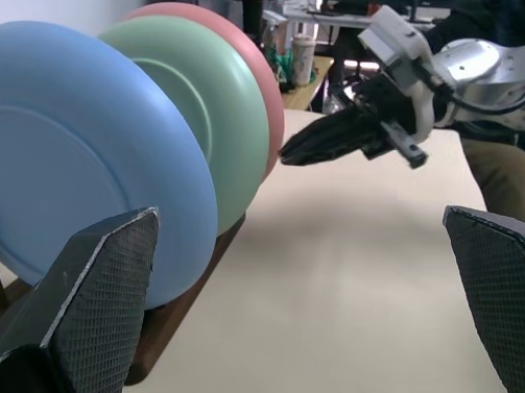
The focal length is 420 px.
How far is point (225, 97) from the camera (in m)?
0.29
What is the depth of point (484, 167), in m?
0.88
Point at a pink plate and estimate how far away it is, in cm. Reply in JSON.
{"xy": [218, 24], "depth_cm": 31.0}
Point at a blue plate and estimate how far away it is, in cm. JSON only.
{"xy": [56, 136], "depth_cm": 20.0}
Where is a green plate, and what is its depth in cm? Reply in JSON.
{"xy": [191, 63], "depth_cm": 28.7}
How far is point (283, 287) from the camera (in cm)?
32.8
